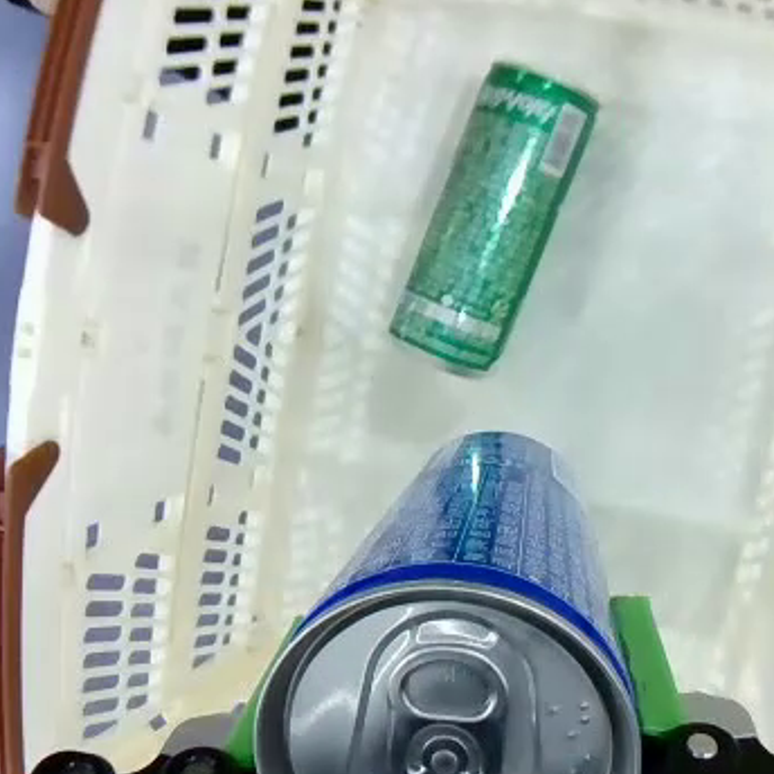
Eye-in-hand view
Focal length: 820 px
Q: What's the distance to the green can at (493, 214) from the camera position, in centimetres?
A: 32.8
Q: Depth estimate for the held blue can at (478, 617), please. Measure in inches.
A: 4.3
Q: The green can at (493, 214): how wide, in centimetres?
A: 4.9
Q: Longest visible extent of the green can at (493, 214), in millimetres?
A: 128
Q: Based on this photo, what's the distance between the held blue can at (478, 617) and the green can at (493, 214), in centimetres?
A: 24.7
